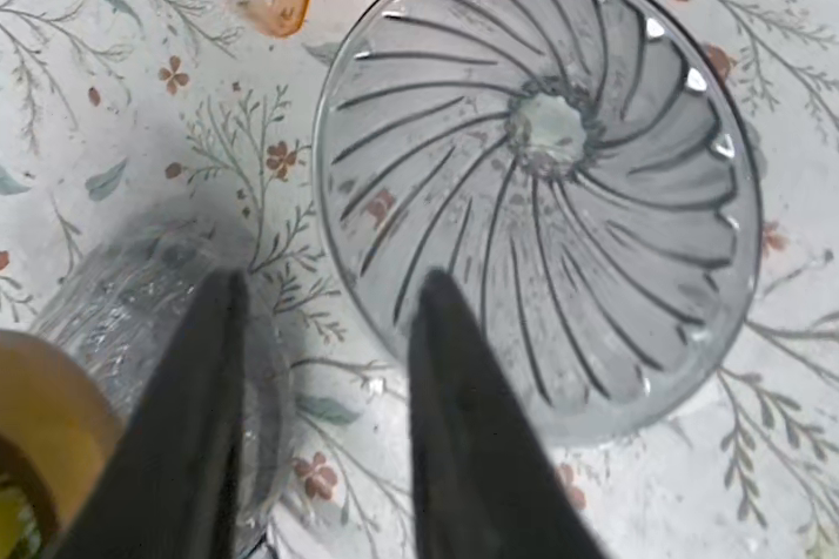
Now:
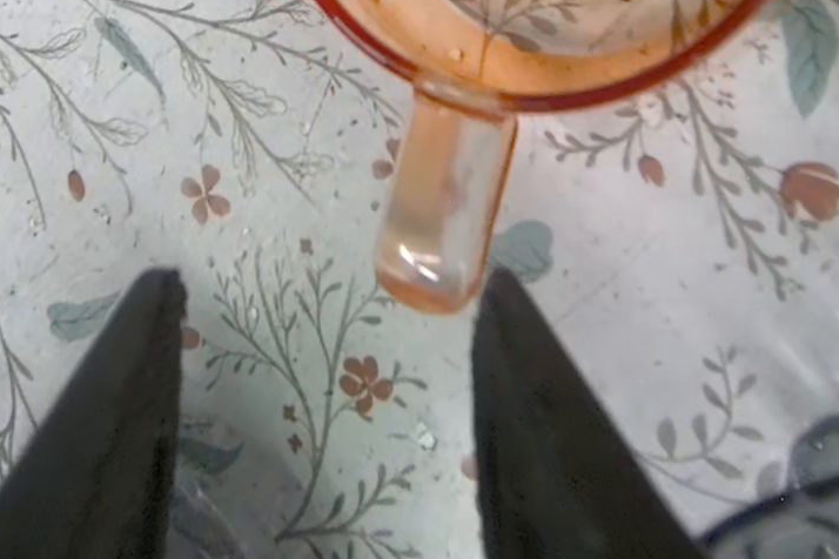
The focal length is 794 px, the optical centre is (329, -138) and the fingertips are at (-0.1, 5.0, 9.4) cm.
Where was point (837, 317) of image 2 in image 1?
[515, 30]
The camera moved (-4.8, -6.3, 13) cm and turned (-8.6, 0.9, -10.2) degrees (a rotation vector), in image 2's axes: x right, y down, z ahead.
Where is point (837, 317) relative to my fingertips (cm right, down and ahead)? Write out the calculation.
Same point in image 1: (515, 30)
Lens distortion: small
Corrected for the turn = (515, 30) rotated by (8.6, -0.9, 10.2) degrees = (476, -63)
Parallax in y = -63 - 317 = -380 px
Pixels from centre = -63 - (-138) = 75 px
Depth = (focal length × move down - pixels from centre × move ahead) / parallax = (794 × (-6.3) - 75 × 13) / (-380) = (-5002.2 - 975) / (-380) = -5977.2 / (-380) = 15.7 cm
Right of the camera ≈ 10.1 cm
Down from the camera ≈ 8.5 cm
Offset = (right, down, depth) - fingertips = (10.1, 8.5, 15.7) - (-0.1, 5.0, 9.4) = (10.2, 3.5, 6.3) cm
Between the fingers? no
